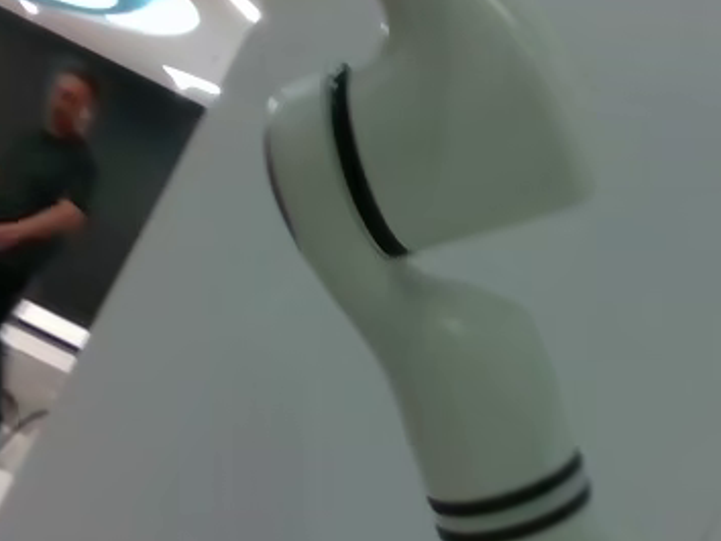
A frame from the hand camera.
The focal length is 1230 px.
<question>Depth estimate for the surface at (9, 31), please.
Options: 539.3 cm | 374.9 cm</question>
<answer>374.9 cm</answer>
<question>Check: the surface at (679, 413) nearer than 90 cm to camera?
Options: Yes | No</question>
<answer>Yes</answer>
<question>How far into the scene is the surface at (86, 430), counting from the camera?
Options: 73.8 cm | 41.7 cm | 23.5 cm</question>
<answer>73.8 cm</answer>
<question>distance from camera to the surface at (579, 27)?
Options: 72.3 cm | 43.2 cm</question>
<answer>72.3 cm</answer>
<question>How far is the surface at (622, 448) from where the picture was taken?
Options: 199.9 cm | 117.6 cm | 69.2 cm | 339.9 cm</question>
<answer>69.2 cm</answer>
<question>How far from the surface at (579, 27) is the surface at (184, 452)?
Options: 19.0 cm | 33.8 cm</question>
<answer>33.8 cm</answer>
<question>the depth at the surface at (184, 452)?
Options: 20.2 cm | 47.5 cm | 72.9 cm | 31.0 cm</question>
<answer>72.9 cm</answer>
